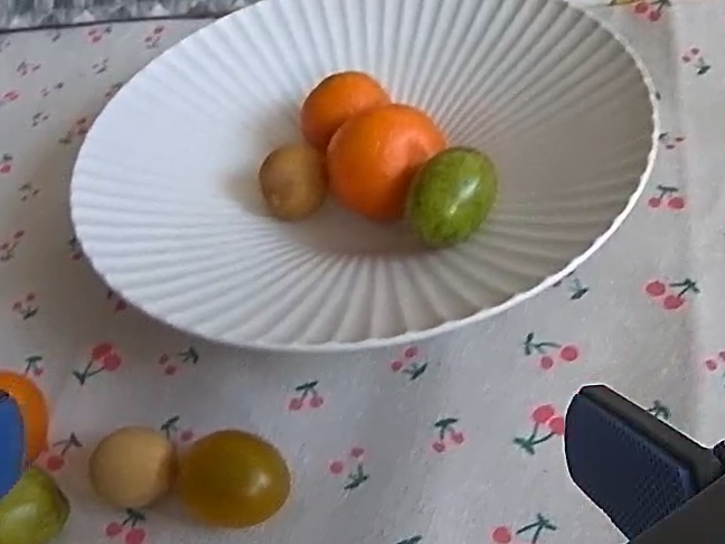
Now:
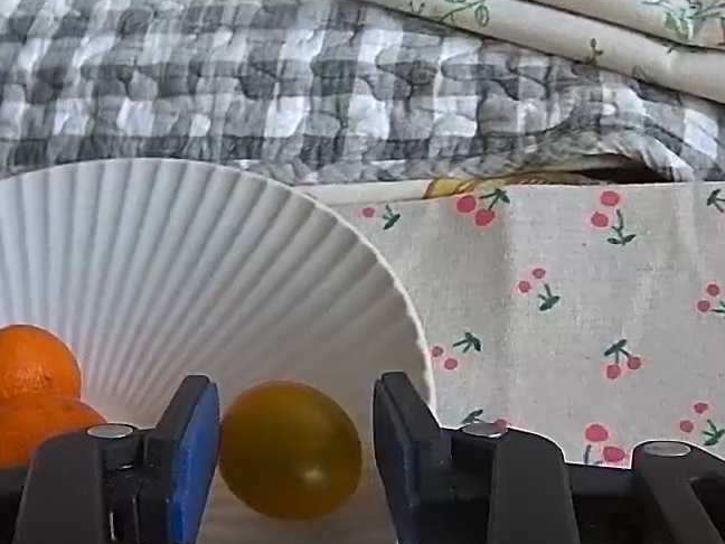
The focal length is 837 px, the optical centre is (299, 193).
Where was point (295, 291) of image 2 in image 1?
[545, 46]
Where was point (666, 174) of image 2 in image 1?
out of view
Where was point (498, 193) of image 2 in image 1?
[663, 0]
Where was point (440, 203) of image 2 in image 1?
[622, 7]
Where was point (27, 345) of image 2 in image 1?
[364, 82]
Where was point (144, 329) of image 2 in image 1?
[433, 80]
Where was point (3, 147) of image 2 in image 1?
out of view
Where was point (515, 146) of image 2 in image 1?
out of view
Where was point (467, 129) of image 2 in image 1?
out of view
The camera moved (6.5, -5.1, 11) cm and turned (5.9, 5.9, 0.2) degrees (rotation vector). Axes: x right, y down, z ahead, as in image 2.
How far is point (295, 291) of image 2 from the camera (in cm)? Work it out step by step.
Match in image 1: (545, 46)
Lens distortion: too large to triangulate
Depth ≈ 22.3 cm
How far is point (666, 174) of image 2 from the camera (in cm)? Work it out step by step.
Match in image 1: out of view, so can't triangulate
Depth ≈ 25.6 cm
